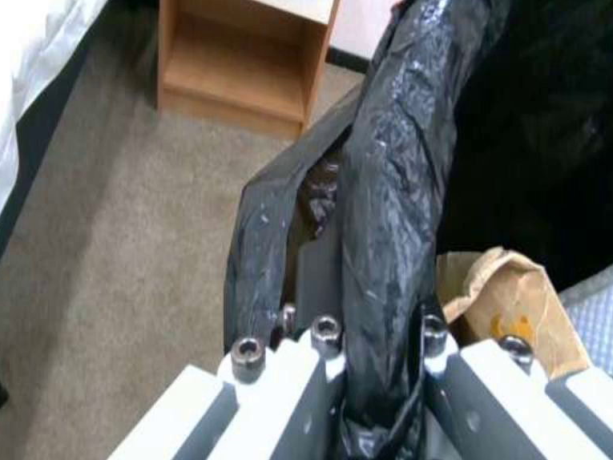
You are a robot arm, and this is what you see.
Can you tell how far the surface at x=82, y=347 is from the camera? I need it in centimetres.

65.9 centimetres

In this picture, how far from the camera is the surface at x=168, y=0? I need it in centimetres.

88.4 centimetres

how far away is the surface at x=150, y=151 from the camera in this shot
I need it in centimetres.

92.4 centimetres

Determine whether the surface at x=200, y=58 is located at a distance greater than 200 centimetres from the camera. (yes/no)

no

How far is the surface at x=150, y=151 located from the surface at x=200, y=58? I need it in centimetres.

26.1 centimetres

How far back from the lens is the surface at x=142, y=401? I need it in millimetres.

645 millimetres

